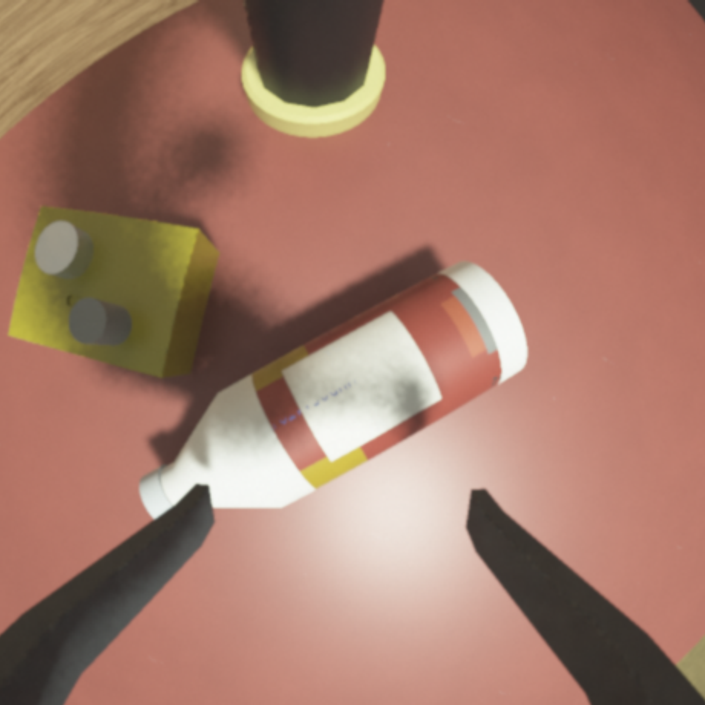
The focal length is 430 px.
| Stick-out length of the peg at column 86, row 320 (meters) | 0.027 |
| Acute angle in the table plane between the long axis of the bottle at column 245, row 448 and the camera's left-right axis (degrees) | 29 |
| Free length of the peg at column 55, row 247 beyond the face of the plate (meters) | 0.017 |
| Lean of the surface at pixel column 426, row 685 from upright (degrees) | 90 |
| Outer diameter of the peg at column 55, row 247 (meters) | 0.026 |
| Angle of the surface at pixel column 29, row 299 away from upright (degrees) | 90 |
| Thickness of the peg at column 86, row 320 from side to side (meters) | 0.020 |
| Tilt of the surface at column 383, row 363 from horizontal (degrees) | 15 |
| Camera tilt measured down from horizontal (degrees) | 85 |
